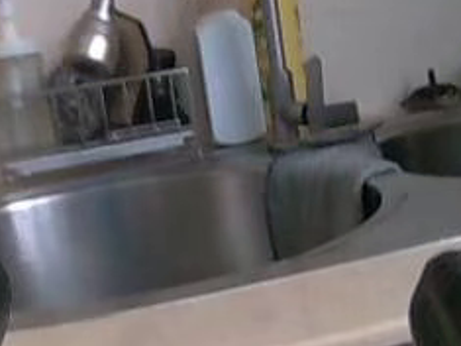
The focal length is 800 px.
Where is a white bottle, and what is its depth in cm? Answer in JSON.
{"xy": [224, 34], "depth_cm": 81.6}
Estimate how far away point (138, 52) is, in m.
0.779
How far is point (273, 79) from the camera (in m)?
0.782
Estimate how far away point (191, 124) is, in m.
0.826
